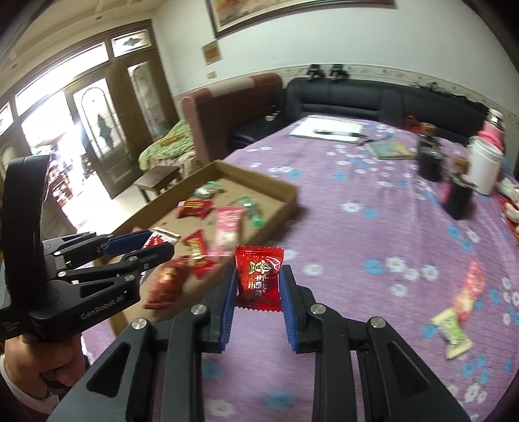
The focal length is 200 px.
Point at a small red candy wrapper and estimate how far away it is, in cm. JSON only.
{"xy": [258, 276], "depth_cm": 11.5}
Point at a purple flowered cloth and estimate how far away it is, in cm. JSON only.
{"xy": [357, 243], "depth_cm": 22.6}
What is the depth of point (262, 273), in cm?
11.6
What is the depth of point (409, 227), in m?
0.22
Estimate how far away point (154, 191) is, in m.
1.18
